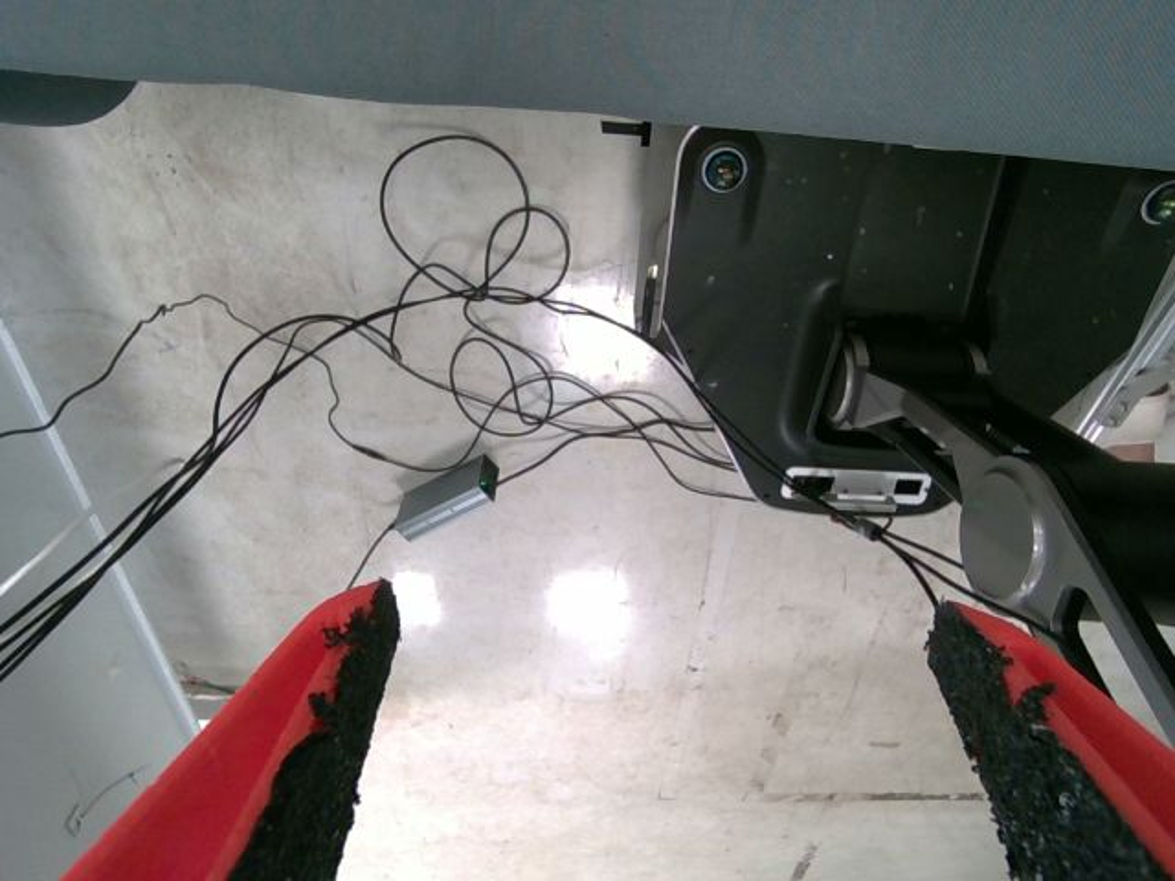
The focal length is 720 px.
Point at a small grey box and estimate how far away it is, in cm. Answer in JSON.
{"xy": [447, 500], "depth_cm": 133.7}
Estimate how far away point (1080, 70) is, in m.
0.194
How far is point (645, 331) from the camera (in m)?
0.948
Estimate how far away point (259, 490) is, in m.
1.453
